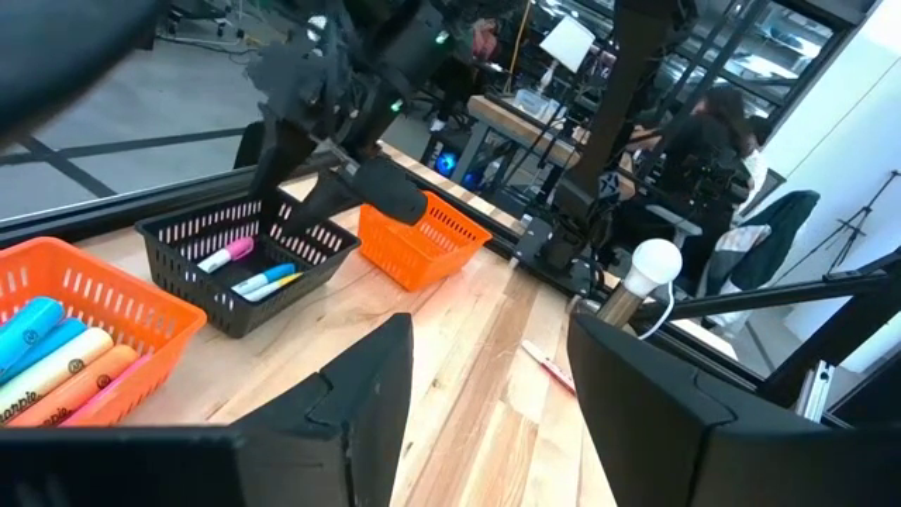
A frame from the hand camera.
To grab the orange basket seen at (151, 323), do I steer left or right?
Left
Checking alignment with the pink marker seen at (240, 248): does the arm go left or right?
Left
Which way should the end effector shift to line up with the black basket seen at (186, 234), left or right?
Left
how far forward along the tool axis is the pink marker seen at (240, 248) relative to the finger tips
30.1 centimeters
